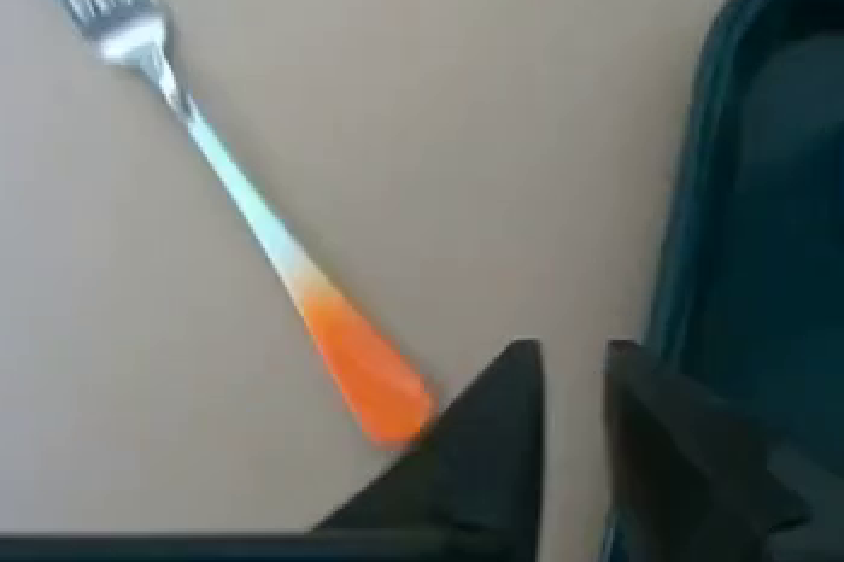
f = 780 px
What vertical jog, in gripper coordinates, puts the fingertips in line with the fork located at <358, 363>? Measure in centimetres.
5.5 cm down
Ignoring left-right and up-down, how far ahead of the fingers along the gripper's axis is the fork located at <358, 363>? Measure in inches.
4.0 in
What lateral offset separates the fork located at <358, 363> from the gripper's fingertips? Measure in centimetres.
5.2 cm to the left
